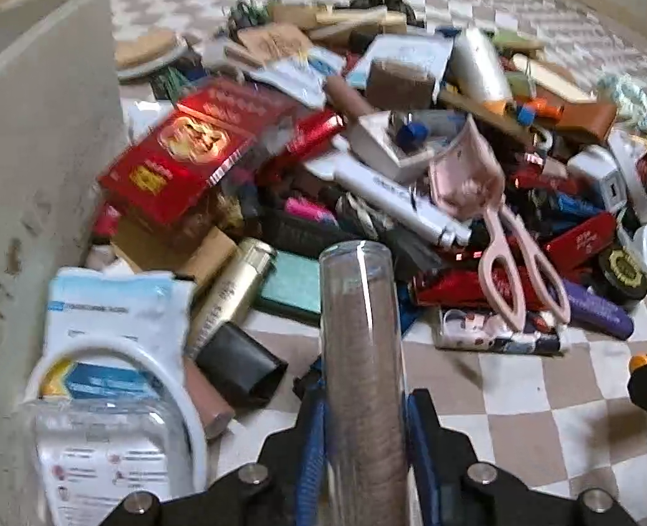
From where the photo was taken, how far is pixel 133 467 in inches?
4.24

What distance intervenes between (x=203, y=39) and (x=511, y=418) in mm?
412

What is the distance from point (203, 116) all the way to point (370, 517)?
0.585 ft

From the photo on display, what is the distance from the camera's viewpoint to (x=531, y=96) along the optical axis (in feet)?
0.939

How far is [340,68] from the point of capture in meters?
0.285

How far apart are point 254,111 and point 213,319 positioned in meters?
0.099

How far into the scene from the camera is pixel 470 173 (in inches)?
7.27

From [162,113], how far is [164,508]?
25.0 cm

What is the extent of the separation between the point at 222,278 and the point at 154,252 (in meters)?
0.035

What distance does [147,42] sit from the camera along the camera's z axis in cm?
28.9

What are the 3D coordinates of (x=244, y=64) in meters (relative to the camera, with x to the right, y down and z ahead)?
(-0.061, -0.146, 0.251)

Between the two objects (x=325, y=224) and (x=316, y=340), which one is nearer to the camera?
(x=316, y=340)

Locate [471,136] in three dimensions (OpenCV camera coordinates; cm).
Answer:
(7.8, -7.0, 19.0)

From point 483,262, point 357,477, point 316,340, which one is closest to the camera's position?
point 357,477

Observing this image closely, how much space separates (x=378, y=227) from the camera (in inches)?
7.31

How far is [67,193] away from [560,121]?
356 millimetres

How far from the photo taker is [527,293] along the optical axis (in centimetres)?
17.7

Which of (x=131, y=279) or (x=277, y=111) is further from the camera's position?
(x=277, y=111)

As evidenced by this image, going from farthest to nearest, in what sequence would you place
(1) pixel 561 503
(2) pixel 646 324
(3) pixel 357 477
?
1. (2) pixel 646 324
2. (3) pixel 357 477
3. (1) pixel 561 503

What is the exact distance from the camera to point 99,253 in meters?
0.184

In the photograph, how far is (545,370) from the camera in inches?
6.80

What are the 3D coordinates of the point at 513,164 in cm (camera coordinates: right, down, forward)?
(13.4, -7.4, 24.5)

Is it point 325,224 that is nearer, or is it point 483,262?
point 483,262
